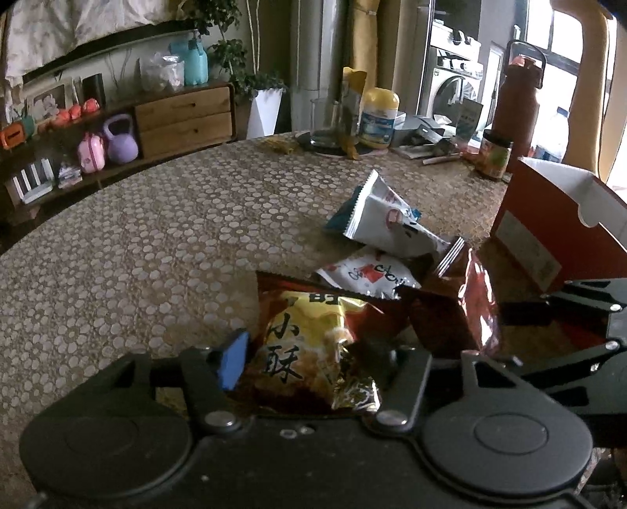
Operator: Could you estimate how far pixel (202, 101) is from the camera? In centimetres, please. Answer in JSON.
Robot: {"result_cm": 124.3}
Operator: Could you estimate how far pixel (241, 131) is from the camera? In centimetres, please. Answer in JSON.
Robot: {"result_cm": 151.1}
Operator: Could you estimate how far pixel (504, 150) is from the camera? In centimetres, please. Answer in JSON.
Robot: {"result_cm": 40.9}
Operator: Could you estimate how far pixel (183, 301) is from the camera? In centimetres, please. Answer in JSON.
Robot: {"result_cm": 22.9}
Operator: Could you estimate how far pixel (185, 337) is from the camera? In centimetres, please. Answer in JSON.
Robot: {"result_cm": 20.4}
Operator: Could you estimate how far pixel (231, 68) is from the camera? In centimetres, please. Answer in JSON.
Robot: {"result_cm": 129.6}
